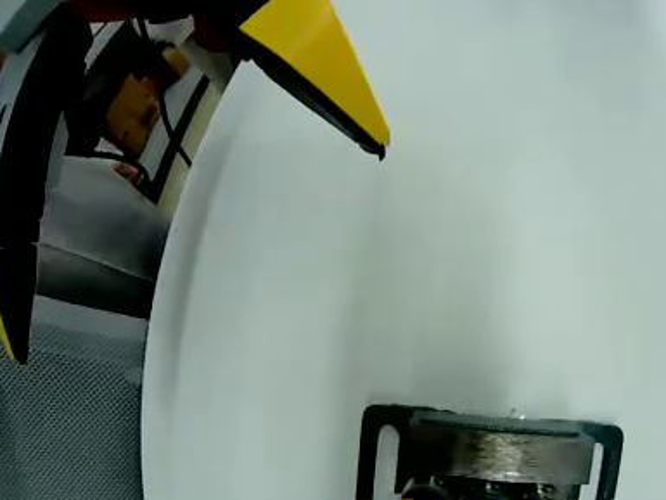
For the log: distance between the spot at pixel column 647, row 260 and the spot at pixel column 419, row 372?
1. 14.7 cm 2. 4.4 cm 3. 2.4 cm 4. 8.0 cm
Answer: 1.
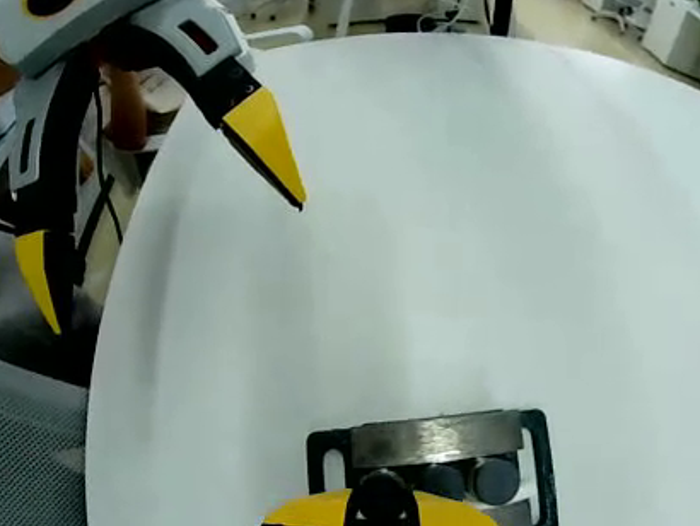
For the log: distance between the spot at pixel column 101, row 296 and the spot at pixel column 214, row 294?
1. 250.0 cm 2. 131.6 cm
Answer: 2.
